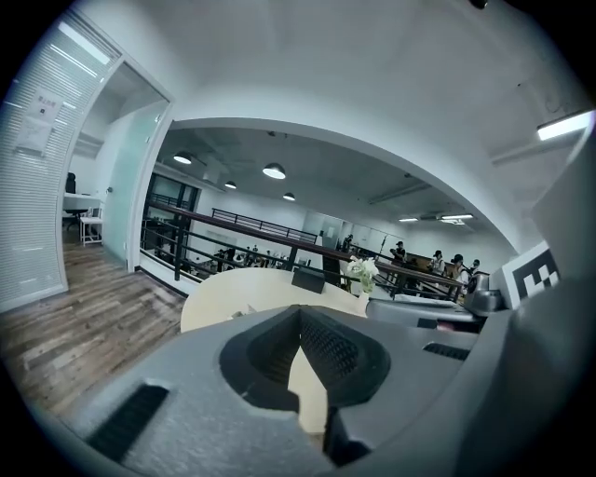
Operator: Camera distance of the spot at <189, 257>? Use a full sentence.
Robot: Along the camera's viewing axis, the spot at <189, 257> is 5.13 metres out.
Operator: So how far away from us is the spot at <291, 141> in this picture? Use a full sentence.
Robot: In camera coordinates, the spot at <291, 141> has a depth of 3.35 metres.
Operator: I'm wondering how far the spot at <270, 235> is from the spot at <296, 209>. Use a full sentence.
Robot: The real-world distance between the spot at <296, 209> and the spot at <270, 235> is approximately 5.29 metres.
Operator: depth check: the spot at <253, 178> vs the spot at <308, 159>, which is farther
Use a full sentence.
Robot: In terms of distance to the camera, between the spot at <253, 178> and the spot at <308, 159> the larger belongs to the spot at <253, 178>.
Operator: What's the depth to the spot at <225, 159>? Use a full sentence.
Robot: The scene depth at the spot at <225, 159> is 4.81 metres.
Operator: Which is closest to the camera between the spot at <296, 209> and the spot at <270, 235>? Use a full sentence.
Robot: Weighing the spot at <296, 209> against the spot at <270, 235> for camera distance, the nearer is the spot at <270, 235>.
